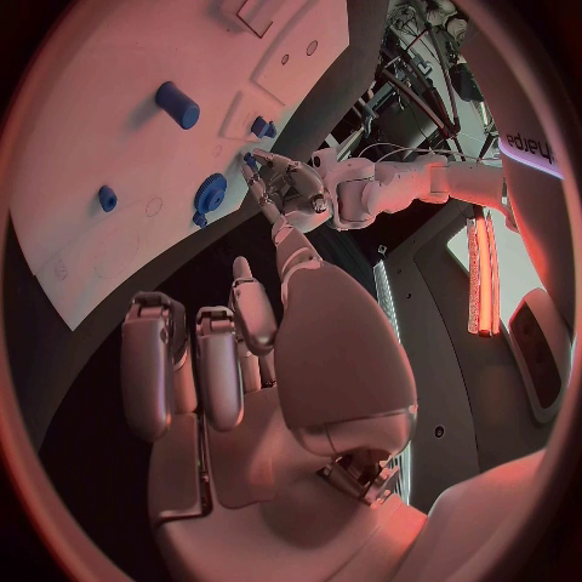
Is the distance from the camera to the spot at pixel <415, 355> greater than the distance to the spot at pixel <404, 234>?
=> Nope.
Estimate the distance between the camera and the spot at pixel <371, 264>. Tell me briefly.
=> 283 centimetres or so.
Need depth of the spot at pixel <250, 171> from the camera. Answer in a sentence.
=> It's about 23 centimetres away.
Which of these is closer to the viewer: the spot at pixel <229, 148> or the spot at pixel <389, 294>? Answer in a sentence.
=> I'd say the spot at pixel <229, 148>.
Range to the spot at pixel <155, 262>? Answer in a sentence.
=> The depth is 23 centimetres.
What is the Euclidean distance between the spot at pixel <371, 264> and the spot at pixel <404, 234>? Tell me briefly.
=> Somewhere around 79 centimetres.
